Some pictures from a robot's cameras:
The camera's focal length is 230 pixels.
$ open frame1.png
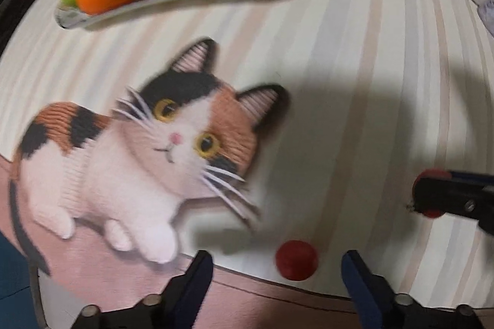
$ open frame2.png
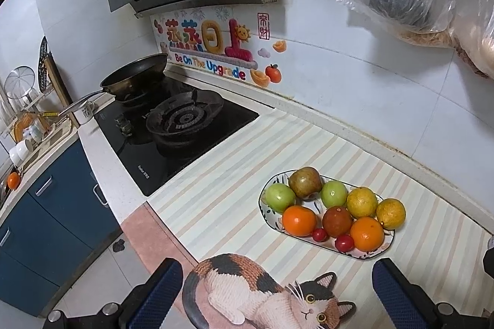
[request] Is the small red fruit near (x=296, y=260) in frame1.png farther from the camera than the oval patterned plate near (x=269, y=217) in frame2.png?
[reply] no
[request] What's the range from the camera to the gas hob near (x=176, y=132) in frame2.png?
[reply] 0.610 meters
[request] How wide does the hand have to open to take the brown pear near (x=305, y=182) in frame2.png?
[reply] 0.061 meters
